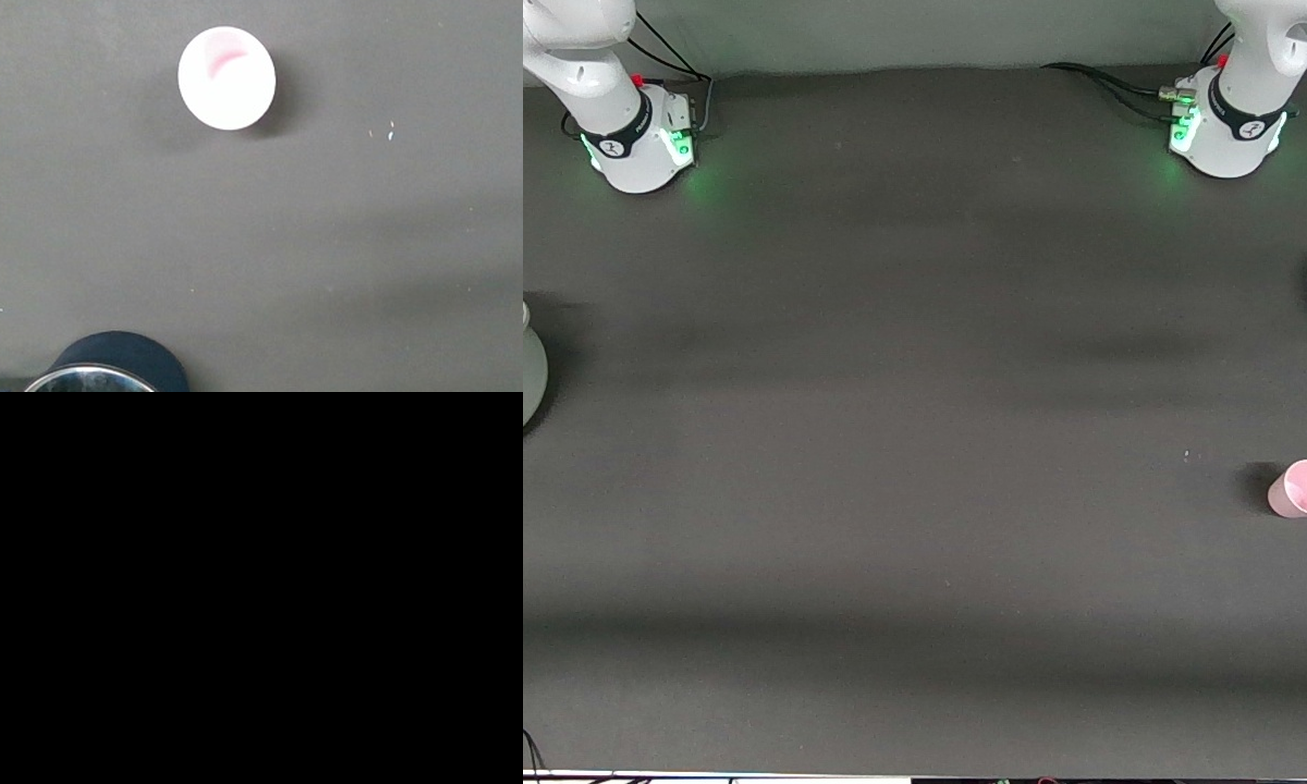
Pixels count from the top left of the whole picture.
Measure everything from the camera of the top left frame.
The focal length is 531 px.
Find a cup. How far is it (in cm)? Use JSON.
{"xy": [228, 80], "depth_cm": 45.9}
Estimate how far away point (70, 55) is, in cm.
48.1
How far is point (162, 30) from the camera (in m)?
0.474
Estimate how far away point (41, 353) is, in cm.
58.9
